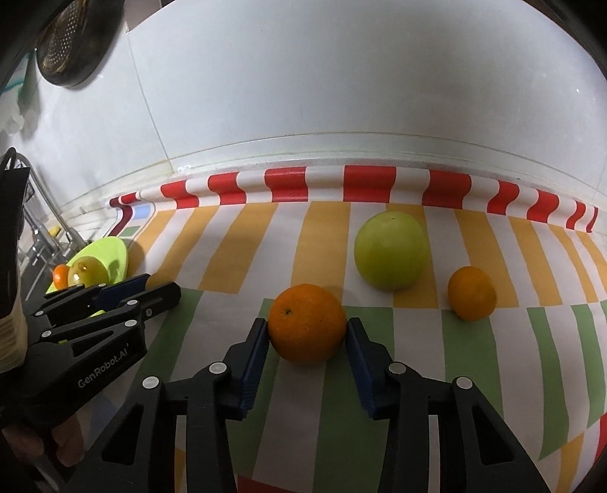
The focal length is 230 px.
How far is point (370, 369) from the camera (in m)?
0.07
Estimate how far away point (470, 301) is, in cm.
10.9
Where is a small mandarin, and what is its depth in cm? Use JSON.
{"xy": [471, 297], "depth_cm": 10.9}
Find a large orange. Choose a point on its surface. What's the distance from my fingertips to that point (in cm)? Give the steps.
Where the fingertips would meet: at (308, 325), depth ≈ 12.9 cm
Large orange: at (308, 322), depth ≈ 10.2 cm
Ahead = object depth - fingertip depth = 10.2 - 12.9 = -2.7 cm
Right of the fingertips ≈ 0.0 cm
Down from the fingertips ≈ -0.9 cm
Distance = √(ahead² + right² + down²) = √((-2.7)² + 0.0² + (-0.9)²) = 2.8 cm
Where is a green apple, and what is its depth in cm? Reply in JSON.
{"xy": [390, 250], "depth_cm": 12.5}
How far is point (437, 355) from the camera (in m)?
0.11
